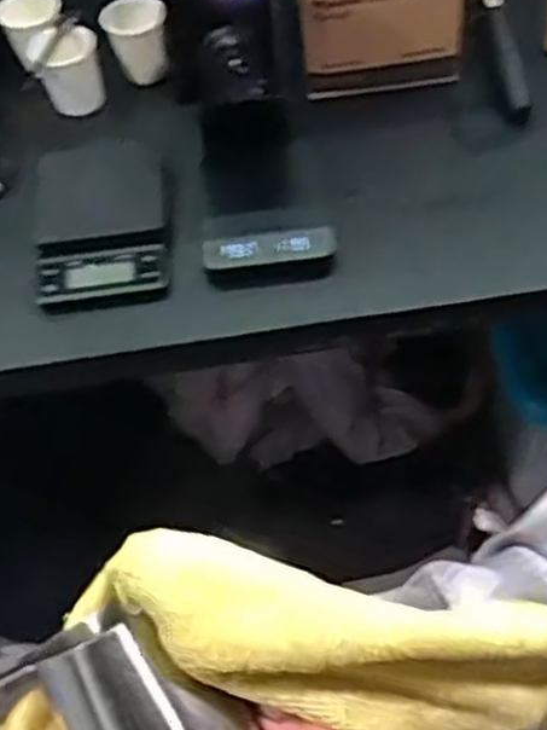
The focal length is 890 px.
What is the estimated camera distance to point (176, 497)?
1665 mm

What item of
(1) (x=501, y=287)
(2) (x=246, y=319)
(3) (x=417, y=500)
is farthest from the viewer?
(3) (x=417, y=500)

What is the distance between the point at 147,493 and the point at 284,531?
26.5 centimetres

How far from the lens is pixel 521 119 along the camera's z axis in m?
0.957

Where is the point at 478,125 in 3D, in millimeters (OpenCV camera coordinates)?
(227, -265, 965)

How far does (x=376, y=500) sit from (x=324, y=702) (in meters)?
1.316

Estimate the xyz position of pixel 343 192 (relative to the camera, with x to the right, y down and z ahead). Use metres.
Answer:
(0.076, -0.185, 0.945)

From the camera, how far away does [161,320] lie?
85.5 centimetres

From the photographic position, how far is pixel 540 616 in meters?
0.352

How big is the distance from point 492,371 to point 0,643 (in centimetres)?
104.4

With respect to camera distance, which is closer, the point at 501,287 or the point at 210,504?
the point at 501,287

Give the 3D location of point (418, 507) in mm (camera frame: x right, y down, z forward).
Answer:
(271, 263, 1638)

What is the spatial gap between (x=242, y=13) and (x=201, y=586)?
64.8 centimetres

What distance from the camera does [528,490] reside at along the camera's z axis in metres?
1.705

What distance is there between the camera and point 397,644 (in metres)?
0.328

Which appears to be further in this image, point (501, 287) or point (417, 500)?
point (417, 500)

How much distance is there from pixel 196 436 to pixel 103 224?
792 millimetres

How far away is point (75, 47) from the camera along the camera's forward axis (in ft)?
3.235

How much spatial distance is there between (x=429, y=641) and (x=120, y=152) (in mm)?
710

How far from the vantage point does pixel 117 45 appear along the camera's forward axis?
3.301 ft

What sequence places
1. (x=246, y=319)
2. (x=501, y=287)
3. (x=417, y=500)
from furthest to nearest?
1. (x=417, y=500)
2. (x=501, y=287)
3. (x=246, y=319)

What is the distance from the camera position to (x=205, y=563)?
32.9cm
